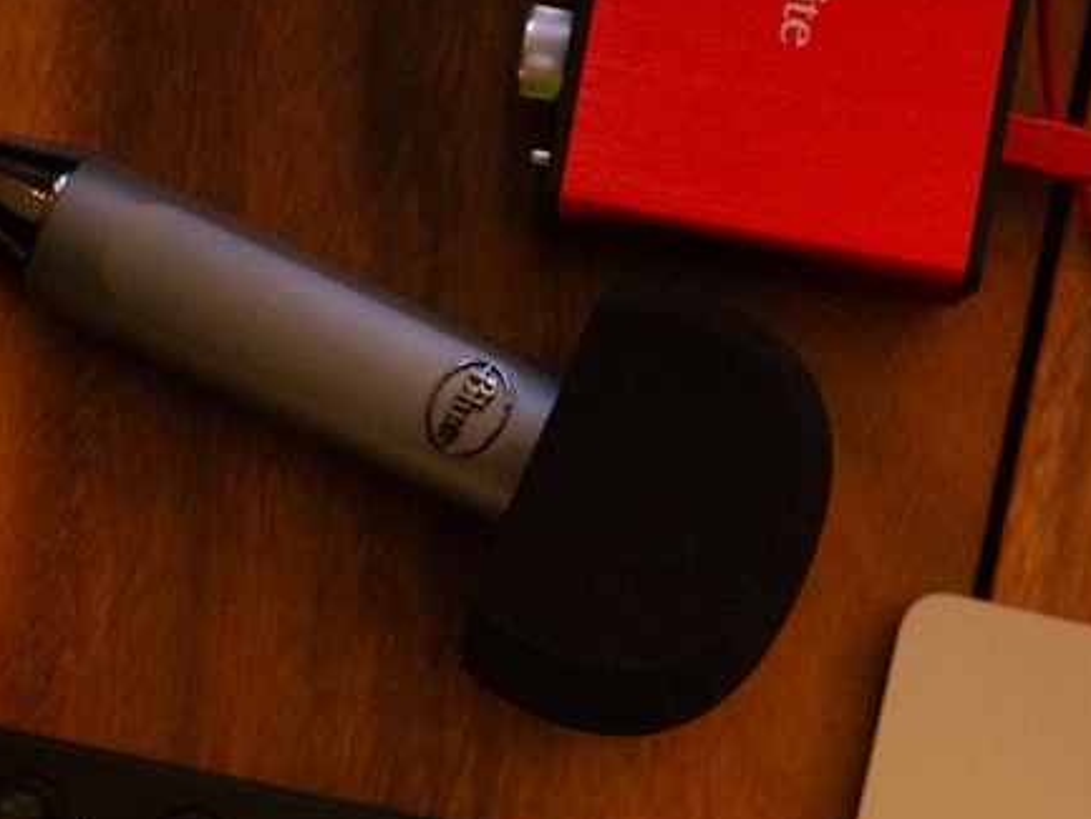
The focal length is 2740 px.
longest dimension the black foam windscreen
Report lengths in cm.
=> Roughly 10.0 centimetres
